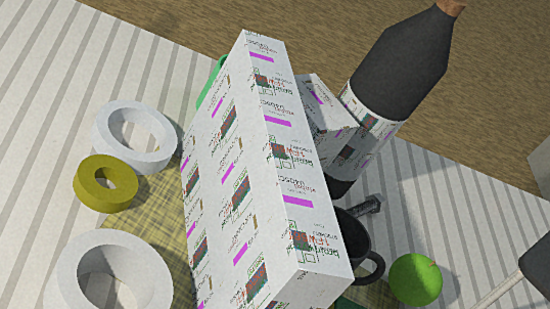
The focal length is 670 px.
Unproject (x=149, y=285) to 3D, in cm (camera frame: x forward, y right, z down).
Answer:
(64.5, -12.1, 12.7)

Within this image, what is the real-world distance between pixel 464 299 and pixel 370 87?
0.32 metres

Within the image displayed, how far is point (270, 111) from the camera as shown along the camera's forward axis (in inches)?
25.82

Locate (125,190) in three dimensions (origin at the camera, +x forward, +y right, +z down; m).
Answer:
(0.734, -0.166, 0.041)

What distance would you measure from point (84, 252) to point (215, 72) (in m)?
0.35

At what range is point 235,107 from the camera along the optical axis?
0.71 m

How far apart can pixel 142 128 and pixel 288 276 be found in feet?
1.25

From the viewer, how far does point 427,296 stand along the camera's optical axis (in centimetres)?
82.4

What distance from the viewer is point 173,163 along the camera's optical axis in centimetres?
83.0

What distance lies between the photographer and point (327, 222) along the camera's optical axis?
22.89 inches

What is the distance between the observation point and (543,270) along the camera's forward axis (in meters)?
0.66

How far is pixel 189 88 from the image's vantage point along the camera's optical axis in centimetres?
95.3

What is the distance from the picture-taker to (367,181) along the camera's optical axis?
3.286 ft

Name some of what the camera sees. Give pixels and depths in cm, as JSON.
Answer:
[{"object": "bottle", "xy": [393, 85], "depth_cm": 80.2}, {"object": "box", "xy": [257, 215], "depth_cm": 61.0}]
